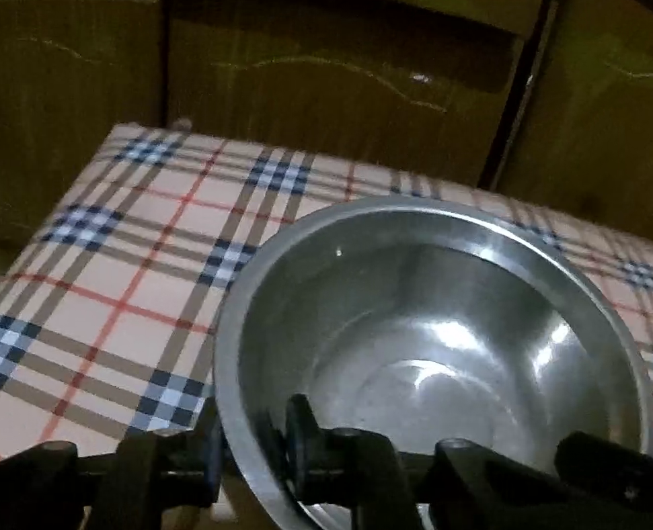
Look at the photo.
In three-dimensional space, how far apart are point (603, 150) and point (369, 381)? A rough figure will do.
about 44 centimeters
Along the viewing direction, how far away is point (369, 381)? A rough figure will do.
about 20 centimeters
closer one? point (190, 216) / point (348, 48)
point (190, 216)
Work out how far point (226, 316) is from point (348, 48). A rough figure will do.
about 39 centimeters
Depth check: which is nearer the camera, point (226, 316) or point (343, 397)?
point (226, 316)
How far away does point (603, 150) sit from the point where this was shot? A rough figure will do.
about 48 centimeters
